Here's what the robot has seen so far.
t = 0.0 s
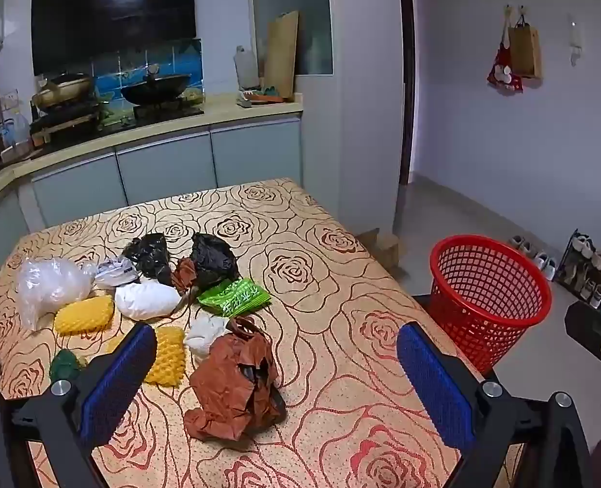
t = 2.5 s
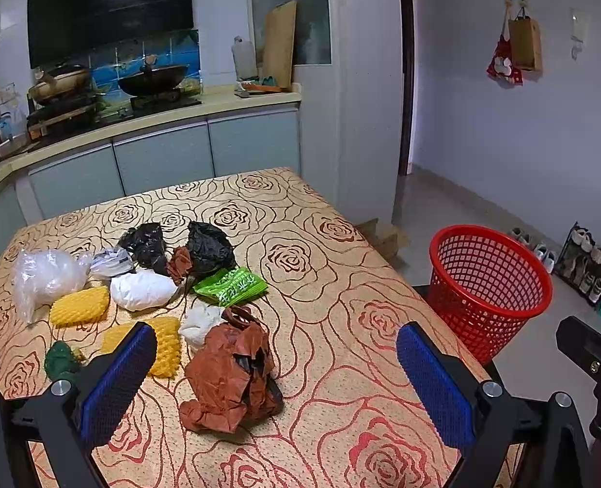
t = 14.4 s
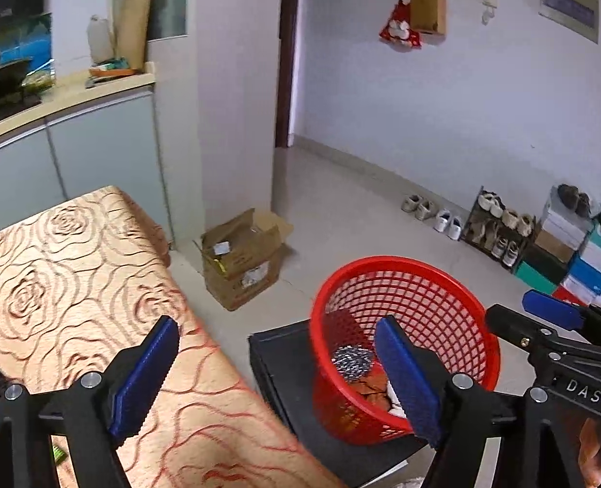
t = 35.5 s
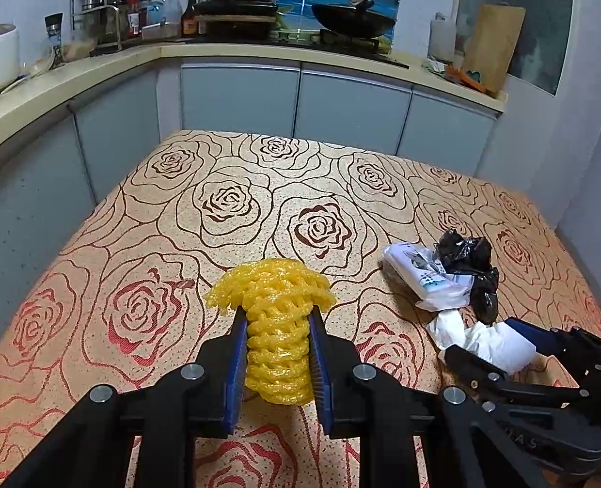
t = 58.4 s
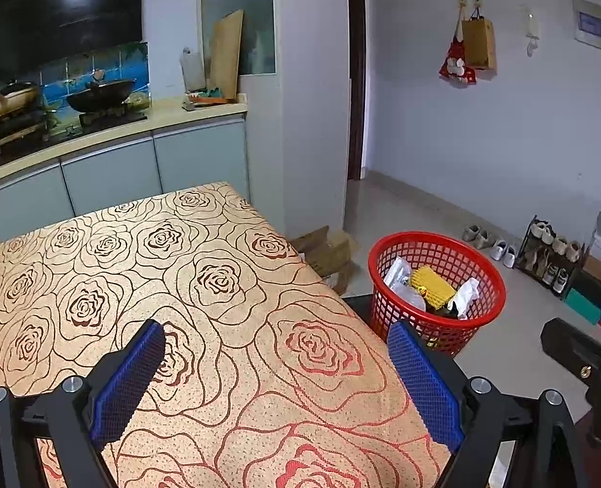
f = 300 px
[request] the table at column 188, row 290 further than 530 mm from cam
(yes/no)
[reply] No
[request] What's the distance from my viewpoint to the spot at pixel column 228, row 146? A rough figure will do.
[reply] 1134 mm
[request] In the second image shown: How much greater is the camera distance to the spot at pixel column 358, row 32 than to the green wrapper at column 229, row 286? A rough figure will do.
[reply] 520 mm
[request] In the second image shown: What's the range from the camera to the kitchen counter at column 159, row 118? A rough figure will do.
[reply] 902 mm
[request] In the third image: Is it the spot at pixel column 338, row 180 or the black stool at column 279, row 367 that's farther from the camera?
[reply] The spot at pixel column 338, row 180
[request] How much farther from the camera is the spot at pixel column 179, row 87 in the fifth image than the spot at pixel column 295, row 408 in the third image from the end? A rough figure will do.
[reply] 999 mm
